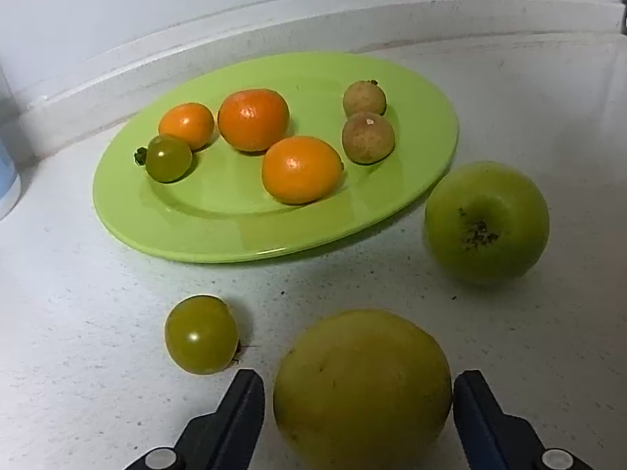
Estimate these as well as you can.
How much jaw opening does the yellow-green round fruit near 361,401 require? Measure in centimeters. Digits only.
4.8
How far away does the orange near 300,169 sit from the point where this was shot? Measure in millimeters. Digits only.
185
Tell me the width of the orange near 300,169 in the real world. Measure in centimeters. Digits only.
3.8
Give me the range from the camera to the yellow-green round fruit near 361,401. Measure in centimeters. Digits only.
9.6
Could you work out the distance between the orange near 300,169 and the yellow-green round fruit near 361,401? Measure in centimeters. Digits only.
12.1
